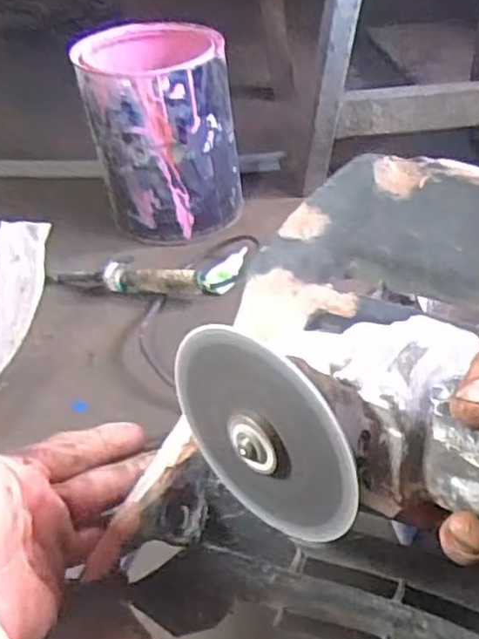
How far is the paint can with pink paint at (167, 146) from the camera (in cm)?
80.0
